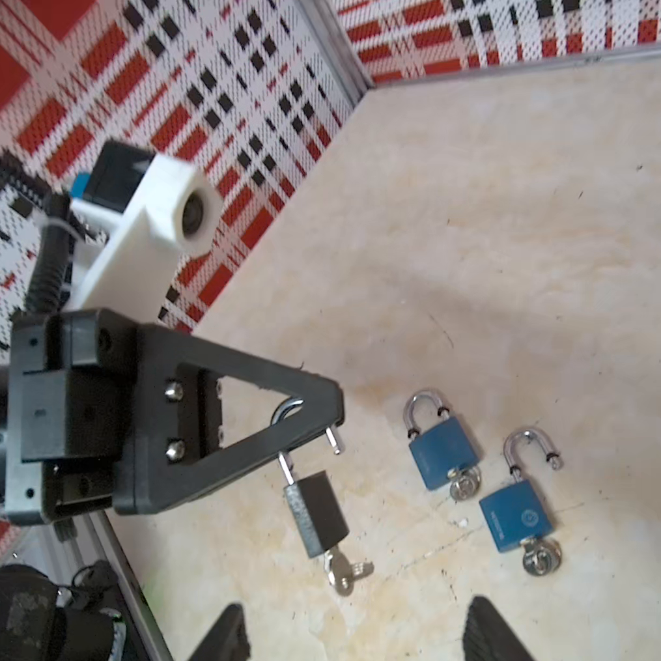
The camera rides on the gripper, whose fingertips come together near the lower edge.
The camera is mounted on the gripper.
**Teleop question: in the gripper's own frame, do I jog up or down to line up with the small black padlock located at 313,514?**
Go down.

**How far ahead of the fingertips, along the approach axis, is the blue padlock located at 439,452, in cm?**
About 21.7 cm along the axis.

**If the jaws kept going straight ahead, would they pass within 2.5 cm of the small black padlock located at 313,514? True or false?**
false

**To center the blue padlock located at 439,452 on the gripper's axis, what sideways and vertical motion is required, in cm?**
The gripper should go 7.1 cm right and 11.1 cm down.

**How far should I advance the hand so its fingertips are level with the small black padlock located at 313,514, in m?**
Roughly 0.072 m ahead of the tips.

